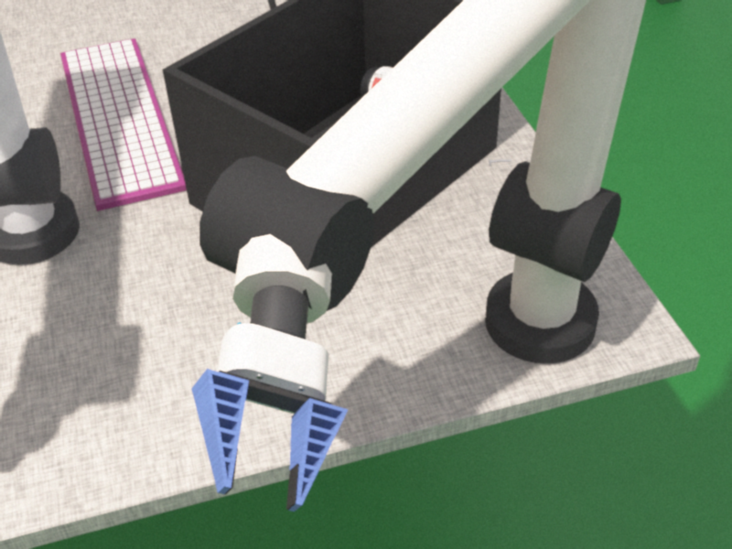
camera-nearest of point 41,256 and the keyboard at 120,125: Point 41,256
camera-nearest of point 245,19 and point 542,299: Point 542,299
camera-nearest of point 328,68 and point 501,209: Point 501,209
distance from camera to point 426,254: 1.3 m
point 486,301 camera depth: 1.2 m
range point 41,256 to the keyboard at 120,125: 0.3 m
